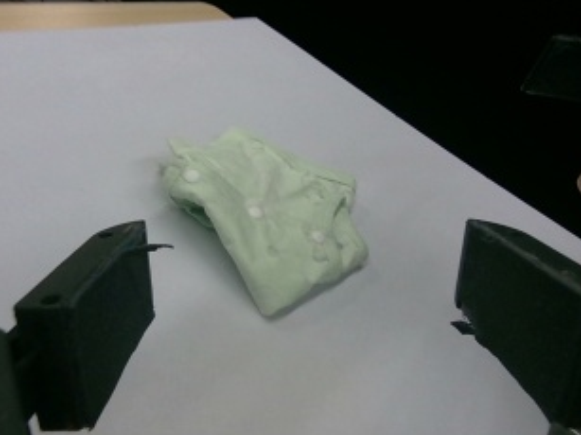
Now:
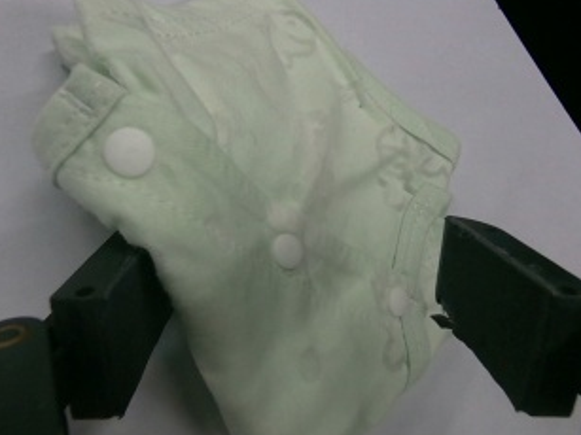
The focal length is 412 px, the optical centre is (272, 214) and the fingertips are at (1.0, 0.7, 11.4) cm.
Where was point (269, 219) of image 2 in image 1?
[246, 202]
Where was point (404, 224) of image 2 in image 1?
[320, 209]
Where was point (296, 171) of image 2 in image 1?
[257, 188]
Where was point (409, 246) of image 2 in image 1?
[324, 218]
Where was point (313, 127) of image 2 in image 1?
[264, 175]
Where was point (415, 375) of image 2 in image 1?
[334, 267]
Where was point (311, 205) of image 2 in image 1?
[265, 199]
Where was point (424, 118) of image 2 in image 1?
[332, 170]
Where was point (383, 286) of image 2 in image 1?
[308, 230]
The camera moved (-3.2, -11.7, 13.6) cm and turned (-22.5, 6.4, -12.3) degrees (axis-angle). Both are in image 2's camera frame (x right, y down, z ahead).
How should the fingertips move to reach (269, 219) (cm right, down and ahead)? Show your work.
In image 1: (246, 202)
Lens distortion: small
Without the rotation = (246, 202) rotated by (22.5, -6.4, 12.3) degrees = (216, 17)
Shift in y = 17 - 219 = -202 px
Pixels from centre = 17 - 214 = -197 px
Depth = (focal length × move down - pixels from centre × move ahead) / shift = (412 × (-11.7) - (-197) × 13.6) / (-202) = (-4820.4 - (-2679.2)) / (-202) = -2141.2 / (-202) = 10.6 cm
Right of the camera = (x - centre x) × depth / focal length = (269 - 272) × 10.6 / 412 = -0.1 cm
Down from the camera = (y - centre y) × depth / focal length = (219 - 214) × 10.6 / 412 = 0.1 cm
From the fingertips = (right, down, depth) - fingertips = (-0.1, 0.1, 10.6) - (1.0, 0.7, 11.4) = (-1.1, -0.6, -0.8) cm
Between the fingers? yes
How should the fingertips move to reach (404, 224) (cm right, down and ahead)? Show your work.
In image 1: (320, 209)
Lens distortion: small
Without the rotation = (320, 209) rotated by (22.5, -6.4, 12.3) degrees = (294, 46)
Shift in y = 46 - 224 = -178 px
Pixels from centre = 46 - 214 = -168 px
Depth = (focal length × move down - pixels from centre × move ahead) / shift = (412 × (-11.7) - (-168) × 13.6) / (-178) = (-4820.4 - (-2284.8)) / (-178) = -2535.6 / (-178) = 14.2 cm
Right of the camera = (x - centre x) × depth / focal length = (404 - 272) × 14.2 / 412 = 4.5 cm
Down from the camera = (y - centre y) × depth / focal length = (224 - 214) × 14.2 / 412 = 0.3 cm
From the fingertips = (right, down, depth) - fingertips = (4.5, 0.3, 14.2) - (1.0, 0.7, 11.4) = (3.5, -0.4, 2.8) cm
Between the fingers? no
